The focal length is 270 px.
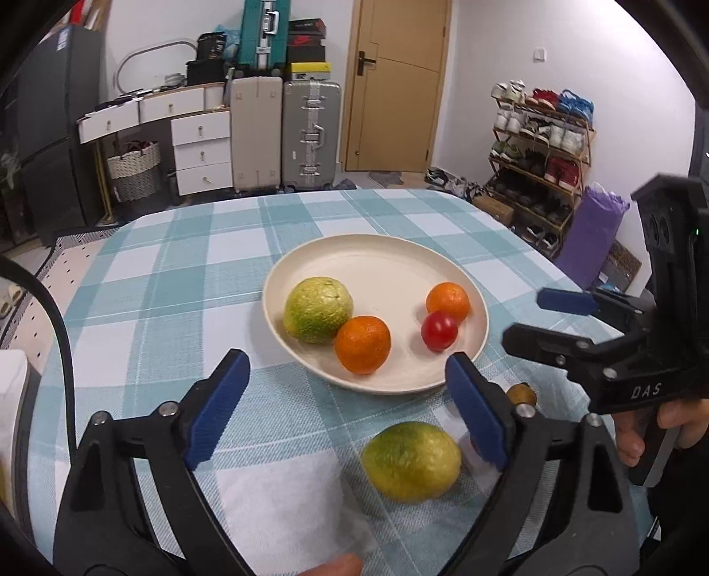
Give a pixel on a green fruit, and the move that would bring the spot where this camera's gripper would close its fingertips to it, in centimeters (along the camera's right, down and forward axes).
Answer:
(411, 460), offset (3.0, 5.0, -2.7)

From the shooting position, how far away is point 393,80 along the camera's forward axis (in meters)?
1.78

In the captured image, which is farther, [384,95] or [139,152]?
[384,95]

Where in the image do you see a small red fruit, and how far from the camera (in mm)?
(439, 330), 195 mm

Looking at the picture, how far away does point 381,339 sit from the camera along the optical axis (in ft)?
0.58

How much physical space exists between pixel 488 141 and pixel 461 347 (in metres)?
2.12

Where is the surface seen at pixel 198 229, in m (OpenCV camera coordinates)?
(-0.211, -0.068, 0.344)

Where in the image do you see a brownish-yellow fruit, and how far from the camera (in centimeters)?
(522, 394), 15.3 centimeters

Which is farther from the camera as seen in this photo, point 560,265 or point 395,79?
point 395,79

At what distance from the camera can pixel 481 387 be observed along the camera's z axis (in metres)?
0.08

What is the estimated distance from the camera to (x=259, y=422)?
15.2cm

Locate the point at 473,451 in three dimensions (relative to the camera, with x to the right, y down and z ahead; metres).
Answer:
(0.085, 0.118, 0.141)

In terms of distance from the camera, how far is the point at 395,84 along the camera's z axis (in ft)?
5.93

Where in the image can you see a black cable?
[58,320]

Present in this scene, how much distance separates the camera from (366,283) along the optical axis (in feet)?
0.89

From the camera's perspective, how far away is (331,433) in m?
0.15

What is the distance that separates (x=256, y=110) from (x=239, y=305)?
1430 millimetres

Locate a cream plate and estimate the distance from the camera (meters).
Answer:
[381, 253], 0.305 meters

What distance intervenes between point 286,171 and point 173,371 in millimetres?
1549

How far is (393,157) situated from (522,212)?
1.26 m

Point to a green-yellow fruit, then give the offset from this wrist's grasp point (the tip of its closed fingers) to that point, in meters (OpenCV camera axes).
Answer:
(318, 309), offset (-0.019, -0.013, 0.050)

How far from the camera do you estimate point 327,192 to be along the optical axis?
1.583ft
